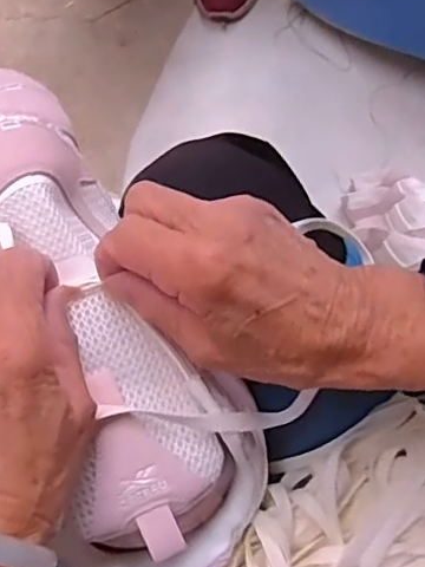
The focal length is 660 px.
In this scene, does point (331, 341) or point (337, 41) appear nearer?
point (331, 341)

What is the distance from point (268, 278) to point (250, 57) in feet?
2.32

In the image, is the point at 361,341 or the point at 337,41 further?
the point at 337,41

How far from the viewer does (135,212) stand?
27.9cm

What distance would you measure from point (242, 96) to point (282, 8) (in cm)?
14.8

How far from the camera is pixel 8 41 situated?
0.86m

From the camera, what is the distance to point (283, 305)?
0.862 ft

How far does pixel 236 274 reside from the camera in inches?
10.05

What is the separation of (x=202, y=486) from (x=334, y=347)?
88 mm

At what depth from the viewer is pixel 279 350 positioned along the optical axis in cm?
26.8

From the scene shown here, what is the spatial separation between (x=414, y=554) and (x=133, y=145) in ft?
2.03

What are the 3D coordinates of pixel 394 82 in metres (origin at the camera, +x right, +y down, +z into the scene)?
(0.250, -0.280, 0.914)

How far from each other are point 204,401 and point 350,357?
0.07 meters

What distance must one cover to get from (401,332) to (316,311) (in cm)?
3.4

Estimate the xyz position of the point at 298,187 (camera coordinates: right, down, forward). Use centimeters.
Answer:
(5.5, -6.4, 43.7)

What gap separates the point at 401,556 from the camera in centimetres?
33.7

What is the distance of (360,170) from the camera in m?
0.88

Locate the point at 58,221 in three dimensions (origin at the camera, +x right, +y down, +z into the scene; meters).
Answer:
(-0.073, -0.030, 0.305)

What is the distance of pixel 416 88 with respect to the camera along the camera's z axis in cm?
91.7

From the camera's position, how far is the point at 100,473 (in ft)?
0.95
